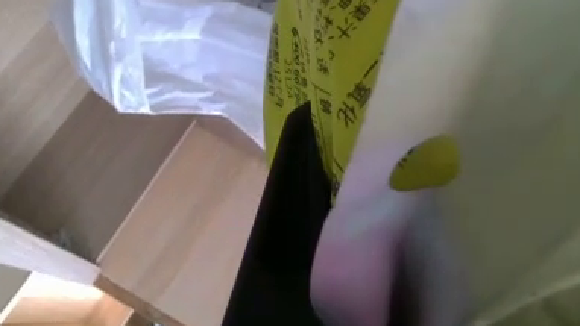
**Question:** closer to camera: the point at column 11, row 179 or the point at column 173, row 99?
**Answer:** The point at column 173, row 99.

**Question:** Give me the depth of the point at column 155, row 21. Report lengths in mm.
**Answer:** 364 millimetres.

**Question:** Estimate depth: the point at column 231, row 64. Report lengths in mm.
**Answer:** 410 millimetres.

